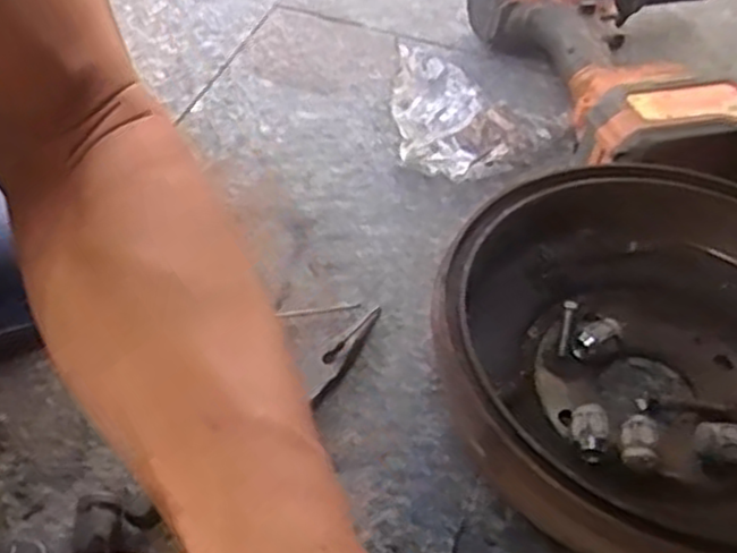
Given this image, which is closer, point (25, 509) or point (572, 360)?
point (25, 509)

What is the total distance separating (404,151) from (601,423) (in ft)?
0.883

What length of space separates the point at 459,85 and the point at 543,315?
0.667 feet

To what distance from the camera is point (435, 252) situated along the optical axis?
58.0 cm

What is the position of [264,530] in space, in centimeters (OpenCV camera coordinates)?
(-2.6, 6.2, 20.0)

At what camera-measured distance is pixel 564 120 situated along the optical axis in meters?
0.659

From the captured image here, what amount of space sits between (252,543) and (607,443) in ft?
0.987

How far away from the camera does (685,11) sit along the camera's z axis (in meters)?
0.795

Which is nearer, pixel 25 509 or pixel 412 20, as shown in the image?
pixel 25 509

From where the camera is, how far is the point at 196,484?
216 mm

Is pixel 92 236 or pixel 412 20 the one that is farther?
pixel 412 20

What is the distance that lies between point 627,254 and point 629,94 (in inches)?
4.49

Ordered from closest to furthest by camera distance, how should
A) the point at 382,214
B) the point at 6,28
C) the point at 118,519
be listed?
the point at 6,28
the point at 118,519
the point at 382,214

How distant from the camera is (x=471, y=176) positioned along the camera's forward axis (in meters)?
0.625

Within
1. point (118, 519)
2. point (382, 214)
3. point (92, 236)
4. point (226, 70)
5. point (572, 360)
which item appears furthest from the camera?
point (226, 70)

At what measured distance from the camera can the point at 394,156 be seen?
0.640 meters

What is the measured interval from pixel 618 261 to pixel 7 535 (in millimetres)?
412

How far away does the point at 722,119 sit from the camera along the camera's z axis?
590mm

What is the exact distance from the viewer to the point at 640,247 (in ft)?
1.879

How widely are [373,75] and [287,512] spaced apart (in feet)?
1.844

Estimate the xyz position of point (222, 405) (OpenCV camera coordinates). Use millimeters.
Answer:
(-41, 36, 227)

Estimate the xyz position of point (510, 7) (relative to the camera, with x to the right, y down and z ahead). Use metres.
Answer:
(0.115, -0.222, 0.700)

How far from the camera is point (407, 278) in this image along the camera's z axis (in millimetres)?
568
